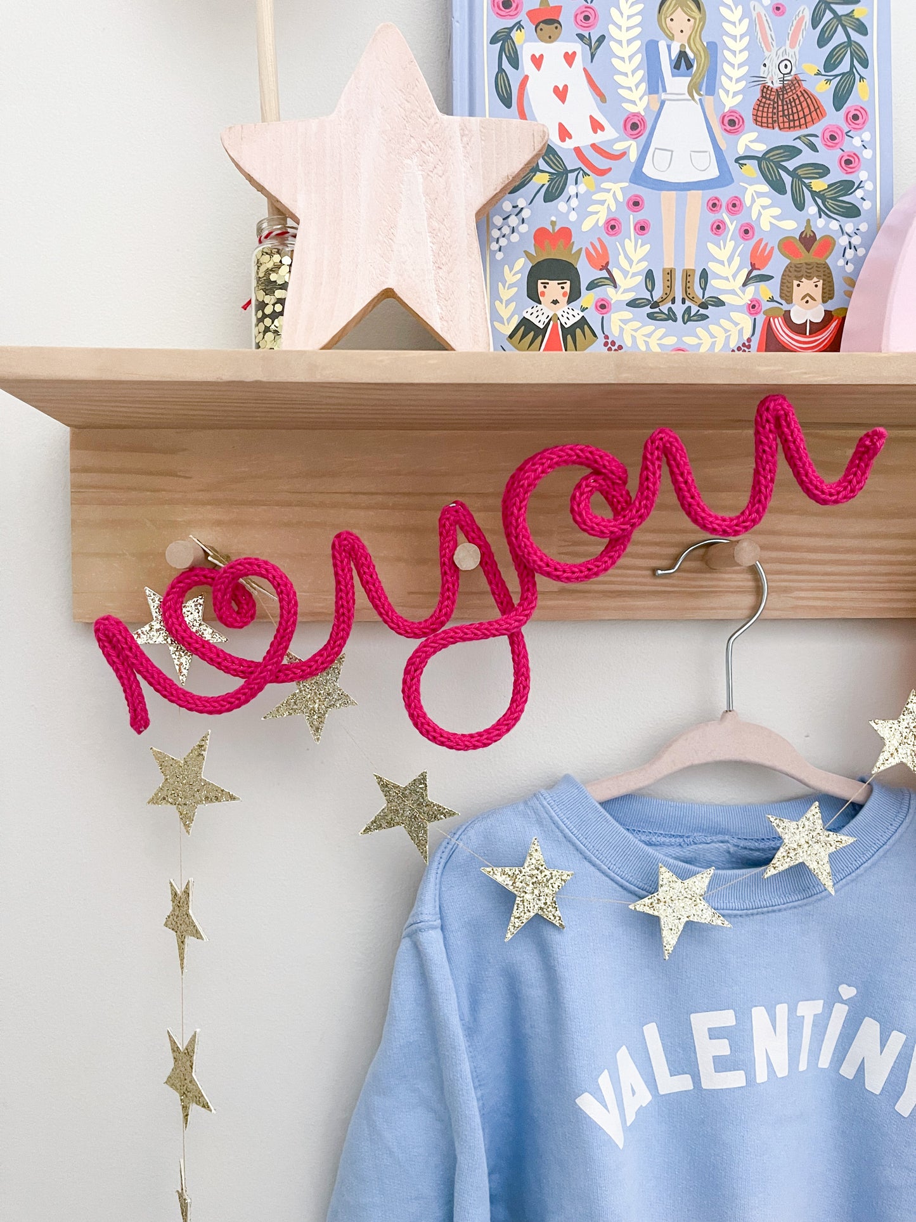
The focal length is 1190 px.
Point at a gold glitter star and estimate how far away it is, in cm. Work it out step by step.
Pixel: (187, 784)
Edge pixels: (182, 756), (189, 834)
Apparent size = √((189 − 182)² + (834 − 756)²) = 78 px
Real size ≈ 3.5 cm
Distance = focal length × real size ÷ apparent size = 1190 × 3.5 ÷ 78 = 53.4 cm
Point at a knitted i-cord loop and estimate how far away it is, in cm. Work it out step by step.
Pixel: (449, 523)
Edge pixels: (126, 688), (883, 432)
Apparent size = √((883 − 126)² + (688 − 432)²) = 799 px
Real size ≈ 32.8 cm
Distance = focal length × real size ÷ apparent size = 1190 × 32.8 ÷ 799 = 48.9 cm
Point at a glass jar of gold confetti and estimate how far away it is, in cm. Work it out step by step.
Pixel: (271, 279)
Edge pixels: (264, 347), (277, 217)
Apparent size = √((277 − 264)² + (347 − 217)²) = 131 px
Real size ≈ 5.6 cm
Distance = focal length × real size ÷ apparent size = 1190 × 5.6 ÷ 131 = 50.9 cm
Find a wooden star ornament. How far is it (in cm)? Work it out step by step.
Pixel: (386, 200)
Edge pixels: (354, 325), (388, 25)
Apparent size = √((388 − 354)² + (325 − 25)²) = 302 px
Real size ≈ 12.4 cm
Distance = focal length × real size ÷ apparent size = 1190 × 12.4 ÷ 302 = 48.9 cm
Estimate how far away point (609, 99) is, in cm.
55.0
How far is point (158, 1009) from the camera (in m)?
0.59
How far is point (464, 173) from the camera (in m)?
0.49
